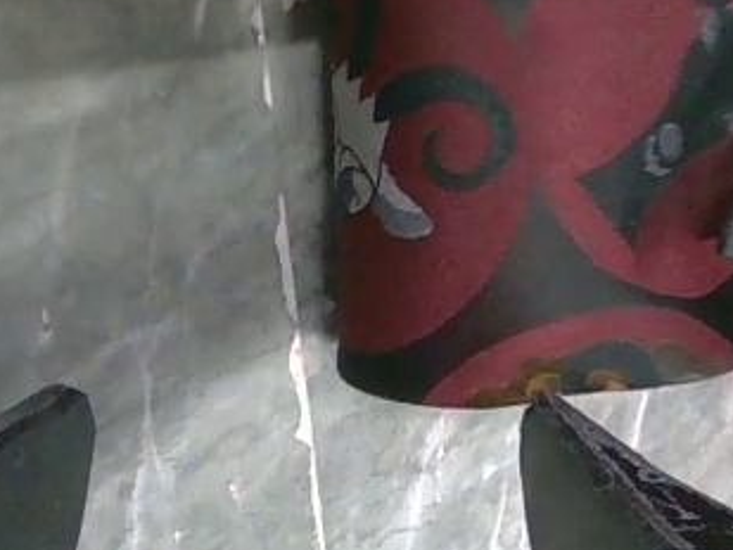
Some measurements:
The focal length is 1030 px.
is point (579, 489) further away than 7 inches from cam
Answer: no
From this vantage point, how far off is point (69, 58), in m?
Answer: 0.161 metres
